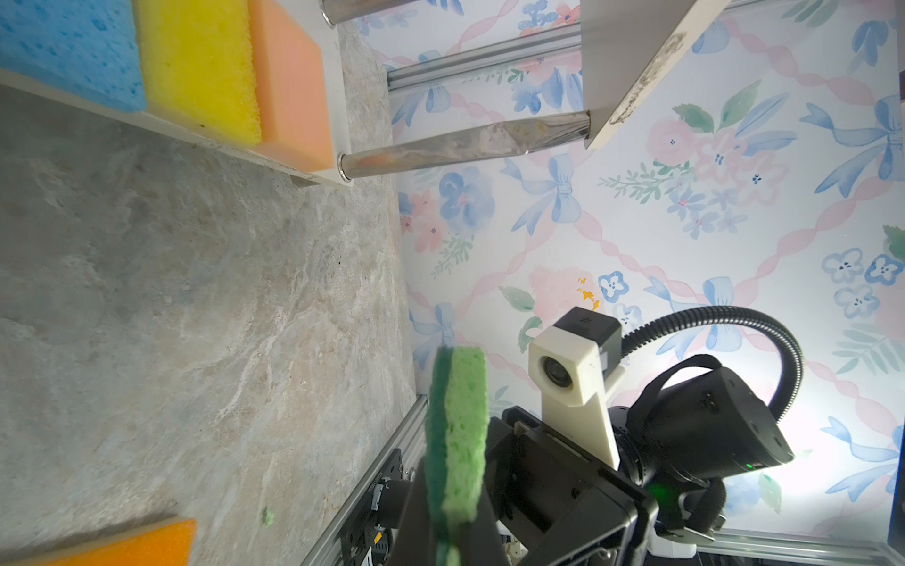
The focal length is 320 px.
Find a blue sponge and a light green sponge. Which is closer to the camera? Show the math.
Blue sponge: pixel (67, 42), depth ≈ 13.4 cm
Light green sponge: pixel (444, 472), depth ≈ 6.9 cm
Comparison: 6.9 < 13.4
Answer: light green sponge
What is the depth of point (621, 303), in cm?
69.3
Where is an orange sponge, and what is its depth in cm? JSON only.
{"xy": [297, 142], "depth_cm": 24.8}
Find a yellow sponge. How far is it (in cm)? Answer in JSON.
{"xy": [193, 34], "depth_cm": 18.2}
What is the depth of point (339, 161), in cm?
36.2
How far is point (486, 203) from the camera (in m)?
0.75
